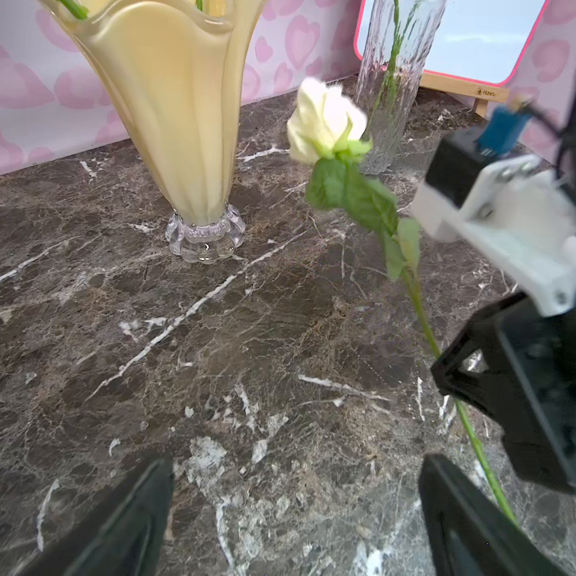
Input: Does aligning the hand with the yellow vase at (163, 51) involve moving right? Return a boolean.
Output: False
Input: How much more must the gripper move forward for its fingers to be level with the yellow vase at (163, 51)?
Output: About 6.5 inches along the axis.
